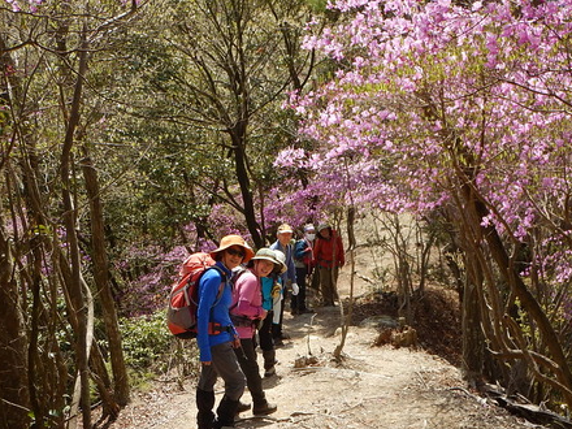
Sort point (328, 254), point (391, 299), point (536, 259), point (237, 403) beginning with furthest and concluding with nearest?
point (391, 299), point (328, 254), point (536, 259), point (237, 403)

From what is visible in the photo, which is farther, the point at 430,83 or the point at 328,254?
the point at 328,254

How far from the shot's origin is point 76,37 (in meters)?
6.56

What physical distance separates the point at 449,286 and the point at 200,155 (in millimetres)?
7711

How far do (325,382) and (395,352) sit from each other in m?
2.62

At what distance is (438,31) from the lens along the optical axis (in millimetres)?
7206

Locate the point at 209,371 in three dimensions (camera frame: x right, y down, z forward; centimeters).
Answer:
(-66, 136, 665)

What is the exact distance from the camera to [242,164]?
16666 millimetres

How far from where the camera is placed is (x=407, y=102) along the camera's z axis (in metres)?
7.06

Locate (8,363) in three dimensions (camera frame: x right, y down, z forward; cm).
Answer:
(-154, 83, 429)

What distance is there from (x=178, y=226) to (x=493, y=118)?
37.9ft

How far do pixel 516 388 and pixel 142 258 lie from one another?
36.5 ft

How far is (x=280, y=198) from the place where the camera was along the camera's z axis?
60.8 ft

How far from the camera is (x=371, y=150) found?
409 inches

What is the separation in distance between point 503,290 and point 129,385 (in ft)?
23.3

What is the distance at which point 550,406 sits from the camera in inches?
411

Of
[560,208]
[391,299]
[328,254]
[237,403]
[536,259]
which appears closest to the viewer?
[237,403]

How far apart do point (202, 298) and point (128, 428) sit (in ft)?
9.89

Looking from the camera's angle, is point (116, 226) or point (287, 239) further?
point (116, 226)

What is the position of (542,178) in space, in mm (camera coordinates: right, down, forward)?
(2645, -369, 7806)

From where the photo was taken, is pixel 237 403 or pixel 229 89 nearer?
pixel 237 403

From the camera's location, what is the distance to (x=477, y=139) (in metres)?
7.32

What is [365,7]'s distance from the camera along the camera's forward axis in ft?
29.4
